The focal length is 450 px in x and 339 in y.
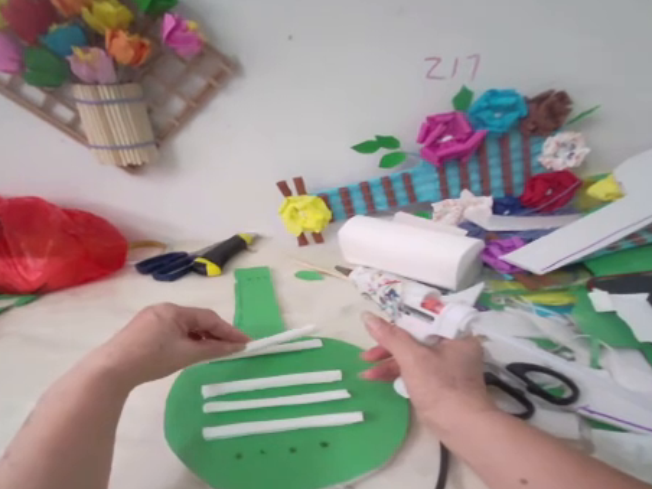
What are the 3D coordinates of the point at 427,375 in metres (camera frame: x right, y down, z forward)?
(0.064, 0.109, 0.276)

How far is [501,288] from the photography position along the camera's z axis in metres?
0.50

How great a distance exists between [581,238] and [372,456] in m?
0.35

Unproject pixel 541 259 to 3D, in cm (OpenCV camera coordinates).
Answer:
(20.5, 2.2, 45.7)

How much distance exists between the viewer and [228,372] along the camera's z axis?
14.31 inches

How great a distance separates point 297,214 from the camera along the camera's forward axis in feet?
2.03

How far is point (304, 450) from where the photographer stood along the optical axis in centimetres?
28.2

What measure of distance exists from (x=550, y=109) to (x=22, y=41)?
1.951 ft

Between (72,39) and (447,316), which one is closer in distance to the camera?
(447,316)

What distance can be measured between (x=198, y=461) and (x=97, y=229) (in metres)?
0.45

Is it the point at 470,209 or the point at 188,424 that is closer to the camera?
the point at 188,424

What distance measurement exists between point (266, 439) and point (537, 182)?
540mm

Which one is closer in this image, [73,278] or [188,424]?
[188,424]

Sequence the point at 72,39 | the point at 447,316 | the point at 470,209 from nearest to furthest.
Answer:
1. the point at 447,316
2. the point at 72,39
3. the point at 470,209

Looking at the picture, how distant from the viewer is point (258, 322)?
0.45 meters

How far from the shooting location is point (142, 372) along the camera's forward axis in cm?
26.3

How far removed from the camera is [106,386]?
0.787 feet

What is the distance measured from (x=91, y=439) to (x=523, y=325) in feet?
1.21

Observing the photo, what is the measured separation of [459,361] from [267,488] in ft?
0.54

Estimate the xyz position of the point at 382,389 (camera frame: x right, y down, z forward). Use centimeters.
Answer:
(4.5, 14.8, 33.3)

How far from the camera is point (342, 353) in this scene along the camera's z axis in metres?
0.39

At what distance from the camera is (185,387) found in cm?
34.3

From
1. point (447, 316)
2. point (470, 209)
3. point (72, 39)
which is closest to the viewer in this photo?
point (447, 316)
